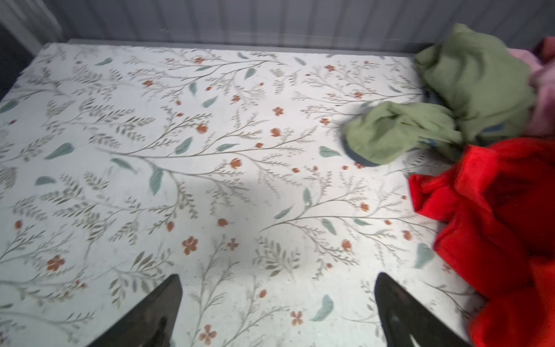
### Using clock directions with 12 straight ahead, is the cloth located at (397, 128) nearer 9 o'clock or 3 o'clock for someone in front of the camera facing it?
9 o'clock

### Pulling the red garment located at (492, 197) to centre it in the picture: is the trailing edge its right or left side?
right

